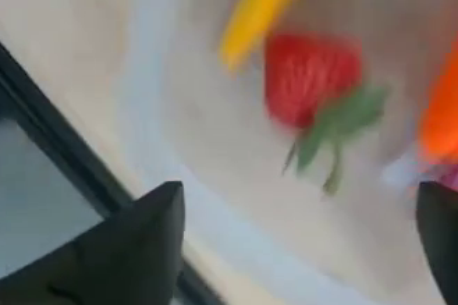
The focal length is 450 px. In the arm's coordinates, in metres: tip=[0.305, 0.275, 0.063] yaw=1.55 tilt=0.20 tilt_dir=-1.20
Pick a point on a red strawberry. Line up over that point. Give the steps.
Red strawberry: at (315, 63)
Where the gripper would land: (331, 118)
Offset right in the image ~ -0.006 m
Offset up in the image ~ 0.021 m
Image right, in the arm's axes = (cos(yaw), sin(yaw)) = (cos(1.55), sin(1.55)) = (0.021, 1.000)
Image up, in the arm's axes = (-sin(yaw), cos(yaw)) = (-1.000, 0.021)
Move = offset right * image right + offset up * image up = -0.006 * (0.021, 1.000) + 0.021 * (-1.000, 0.021) = (-0.021, -0.006) m
New position = tip + move = (0.305, 0.275) + (-0.021, -0.006) = (0.284, 0.269) m
Length of the move = sqrt((-0.021)**2 + (-0.006)**2) = 0.022 m
Lined up already (within 0.02 m)? 0.022 >= 0.02, so no
